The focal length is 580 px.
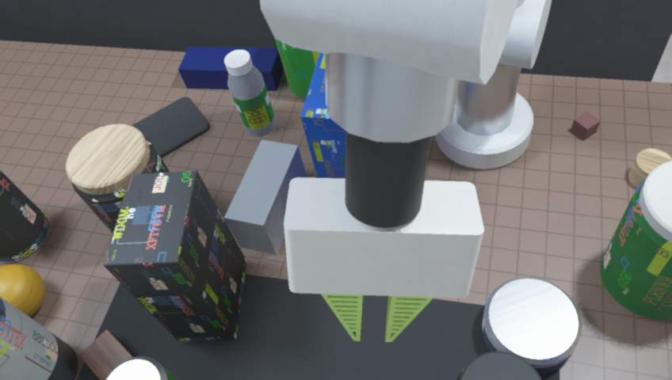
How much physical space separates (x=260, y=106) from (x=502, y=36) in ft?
1.584

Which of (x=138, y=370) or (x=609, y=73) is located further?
(x=609, y=73)

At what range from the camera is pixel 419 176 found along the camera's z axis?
0.994 ft

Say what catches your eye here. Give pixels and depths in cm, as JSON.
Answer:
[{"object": "bottle", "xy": [250, 94], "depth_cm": 68.2}, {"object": "block", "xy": [265, 197], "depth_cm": 60.6}, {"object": "cube", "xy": [585, 126], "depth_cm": 65.5}]

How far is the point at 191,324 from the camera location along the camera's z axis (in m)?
0.555

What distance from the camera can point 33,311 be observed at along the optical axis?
61.5 cm

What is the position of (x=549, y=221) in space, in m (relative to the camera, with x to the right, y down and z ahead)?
(0.228, 0.033, 0.614)

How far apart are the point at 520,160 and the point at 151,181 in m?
0.409

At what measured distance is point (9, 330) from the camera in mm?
493

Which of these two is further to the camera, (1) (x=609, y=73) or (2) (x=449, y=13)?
(1) (x=609, y=73)

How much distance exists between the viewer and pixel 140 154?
1.861 ft

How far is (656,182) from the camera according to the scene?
1.522 feet

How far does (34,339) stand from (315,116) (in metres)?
0.328

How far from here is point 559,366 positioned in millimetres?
515

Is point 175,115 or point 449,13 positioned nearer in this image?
point 449,13

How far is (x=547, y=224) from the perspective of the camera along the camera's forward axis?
612 mm

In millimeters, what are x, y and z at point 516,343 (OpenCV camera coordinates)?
(160, 136, 509)

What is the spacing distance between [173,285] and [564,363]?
35.5 centimetres
